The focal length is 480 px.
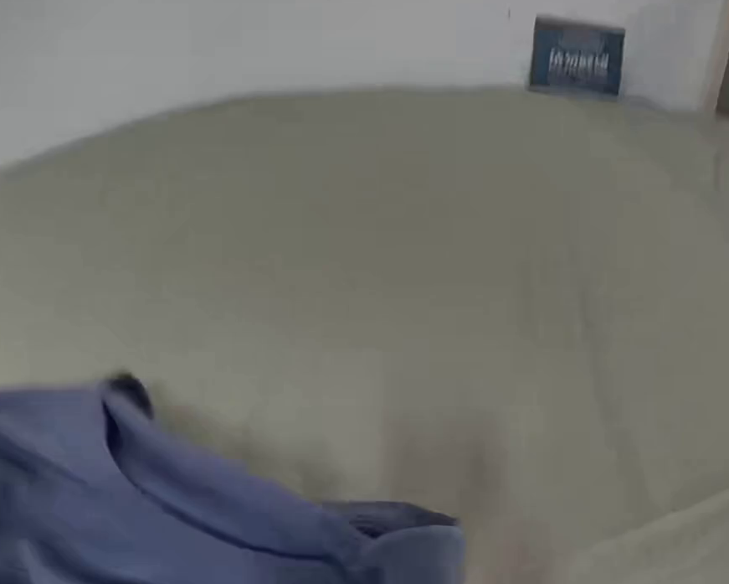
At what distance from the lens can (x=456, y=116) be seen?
2.021ft

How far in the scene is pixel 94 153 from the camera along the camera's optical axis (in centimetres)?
68.8

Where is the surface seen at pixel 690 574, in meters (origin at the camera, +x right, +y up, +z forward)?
(0.135, -0.111, 0.139)

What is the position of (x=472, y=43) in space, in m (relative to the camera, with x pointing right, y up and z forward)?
(0.175, 0.457, 0.789)

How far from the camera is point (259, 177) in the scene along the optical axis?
473 mm

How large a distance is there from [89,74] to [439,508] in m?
0.98

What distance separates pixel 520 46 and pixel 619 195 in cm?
53.2

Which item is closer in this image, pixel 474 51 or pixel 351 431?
pixel 351 431

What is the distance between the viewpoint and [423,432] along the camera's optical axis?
0.21m

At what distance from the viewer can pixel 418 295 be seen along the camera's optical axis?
0.953ft

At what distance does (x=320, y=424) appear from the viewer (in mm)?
220

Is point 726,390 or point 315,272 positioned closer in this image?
point 726,390

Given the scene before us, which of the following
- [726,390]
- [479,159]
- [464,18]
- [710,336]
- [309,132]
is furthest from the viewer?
[464,18]

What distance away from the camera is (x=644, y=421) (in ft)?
0.66

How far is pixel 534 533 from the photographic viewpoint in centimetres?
16.6

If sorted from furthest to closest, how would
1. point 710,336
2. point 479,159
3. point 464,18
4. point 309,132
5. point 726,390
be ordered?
point 464,18 > point 309,132 > point 479,159 > point 710,336 > point 726,390

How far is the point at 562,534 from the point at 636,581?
3.8cm

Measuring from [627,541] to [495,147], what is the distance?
1.422 ft

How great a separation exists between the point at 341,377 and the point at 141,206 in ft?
1.09

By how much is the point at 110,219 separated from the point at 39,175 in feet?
1.21

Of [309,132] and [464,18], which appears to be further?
[464,18]

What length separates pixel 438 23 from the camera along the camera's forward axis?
76.9 centimetres

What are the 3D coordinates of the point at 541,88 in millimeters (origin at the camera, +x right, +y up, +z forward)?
(316, 402, 826)
